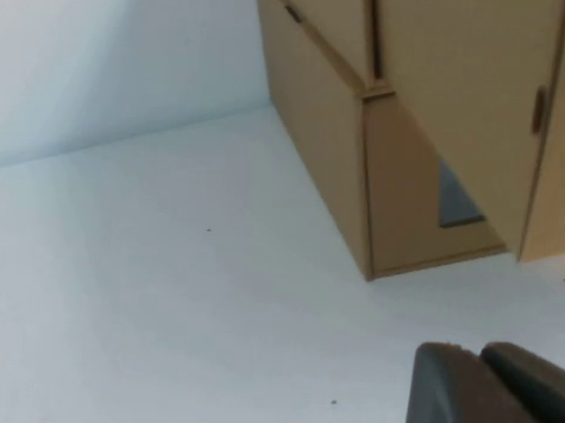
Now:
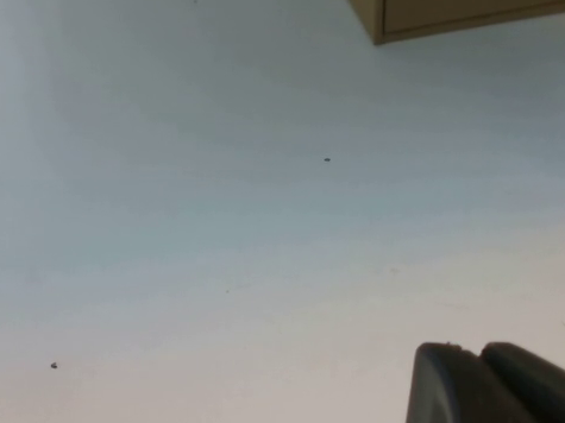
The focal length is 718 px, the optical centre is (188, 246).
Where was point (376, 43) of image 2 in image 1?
[368, 279]
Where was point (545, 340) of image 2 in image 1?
out of view
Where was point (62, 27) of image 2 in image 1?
[93, 258]
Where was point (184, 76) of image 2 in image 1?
[202, 310]
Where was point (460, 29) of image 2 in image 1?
[440, 265]
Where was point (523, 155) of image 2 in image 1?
hidden
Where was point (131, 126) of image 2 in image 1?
[158, 363]
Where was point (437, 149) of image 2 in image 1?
hidden
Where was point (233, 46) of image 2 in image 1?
[244, 279]
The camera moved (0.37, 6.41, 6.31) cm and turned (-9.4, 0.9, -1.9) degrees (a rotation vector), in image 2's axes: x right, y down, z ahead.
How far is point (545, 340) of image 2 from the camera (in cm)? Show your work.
In image 1: out of view, so can't triangulate
Estimated depth ≈ 25.9 cm
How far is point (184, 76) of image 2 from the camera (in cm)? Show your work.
In image 1: (202, 310)
Lens distortion: small
With the camera's turn undone = (202, 310) rotated by (9.4, -0.9, 1.9) degrees = (191, 192)
Shift in y = 192 - 76 = 116 px
Pixels from centre = 192 - 246 = -54 px
Depth = (focal length × move down - pixels from centre × move ahead) / shift = (718 × 6.41 - (-54) × 6.31) / 116 = (4602.38 - (-340.74)) / 116 = 4943.12 / 116 = 42.6 cm
